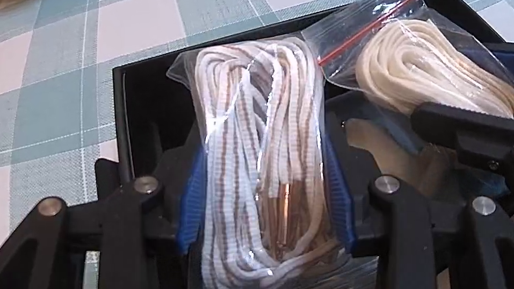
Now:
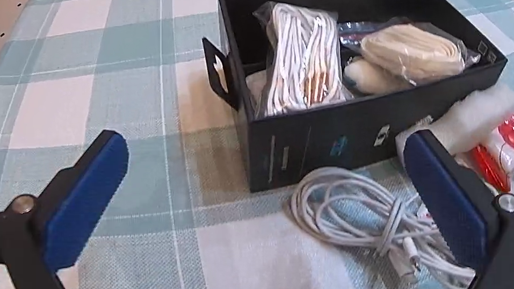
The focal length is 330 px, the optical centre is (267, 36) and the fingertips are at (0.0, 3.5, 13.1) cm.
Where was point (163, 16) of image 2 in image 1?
[84, 63]
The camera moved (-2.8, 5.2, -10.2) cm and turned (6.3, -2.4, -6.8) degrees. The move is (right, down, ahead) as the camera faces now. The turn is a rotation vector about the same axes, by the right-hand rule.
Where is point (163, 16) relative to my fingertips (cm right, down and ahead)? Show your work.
Same point in image 1: (84, 63)
Lens distortion: too large to triangulate
Depth by eye: about 33.9 cm
Right of the camera: about -11.1 cm
Down from the camera: about -2.2 cm
Offset = (right, down, depth) - fingertips = (-11.1, -2.2, 33.9) - (0.0, 3.5, 13.1) = (-11.1, -5.7, 20.8) cm
Between the fingers? no
